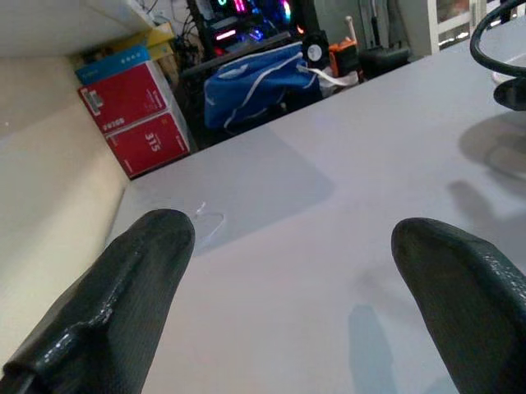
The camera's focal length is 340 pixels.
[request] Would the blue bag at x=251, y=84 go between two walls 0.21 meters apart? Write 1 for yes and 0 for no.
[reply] 1
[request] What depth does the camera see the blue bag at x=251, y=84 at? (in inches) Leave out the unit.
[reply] 30.6
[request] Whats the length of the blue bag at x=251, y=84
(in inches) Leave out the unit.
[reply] 10.7
